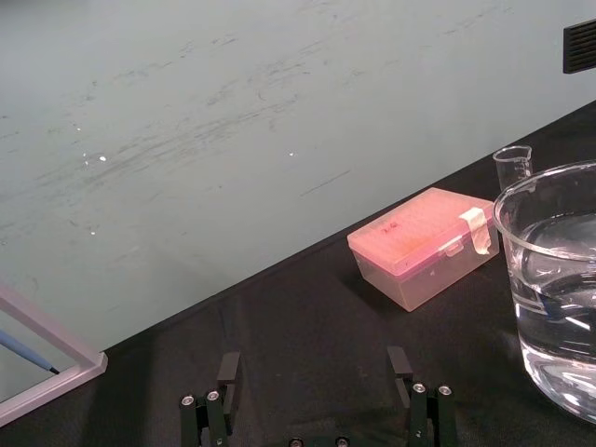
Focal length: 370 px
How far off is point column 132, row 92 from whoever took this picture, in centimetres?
55.3 centimetres.
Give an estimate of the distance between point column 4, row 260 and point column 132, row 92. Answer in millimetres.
337 millimetres.
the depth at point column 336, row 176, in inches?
28.7 inches.
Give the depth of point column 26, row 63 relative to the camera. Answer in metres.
0.494 metres.
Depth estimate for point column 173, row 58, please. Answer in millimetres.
557 millimetres.
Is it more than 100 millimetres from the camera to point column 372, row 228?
Yes.
